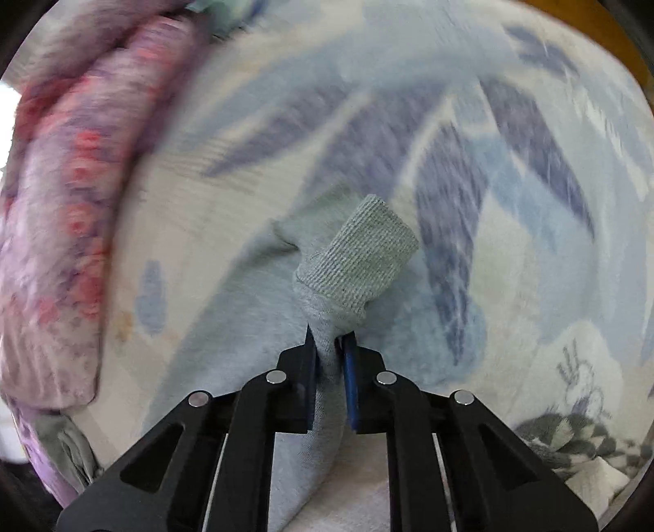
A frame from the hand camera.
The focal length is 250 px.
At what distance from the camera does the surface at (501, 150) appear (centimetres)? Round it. 18 cm
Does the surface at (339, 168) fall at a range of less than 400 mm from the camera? yes
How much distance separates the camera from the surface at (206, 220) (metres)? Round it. 0.22 m
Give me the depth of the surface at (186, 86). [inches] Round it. 12 in
